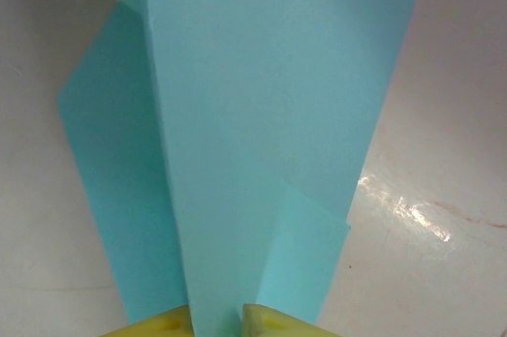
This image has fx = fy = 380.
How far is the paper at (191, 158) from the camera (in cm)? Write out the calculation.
Real size ≈ 9.2 cm
Edge pixels: (65, 122), (349, 204)
Size in pixels = √((349 - 65)² + (204 - 122)²) = 296 px
Distance = focal length × real size / size in pixels = 380 × 9.2 / 296 = 11.8 cm
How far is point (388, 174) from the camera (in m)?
0.125
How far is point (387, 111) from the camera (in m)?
0.131
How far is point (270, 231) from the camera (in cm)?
11.4
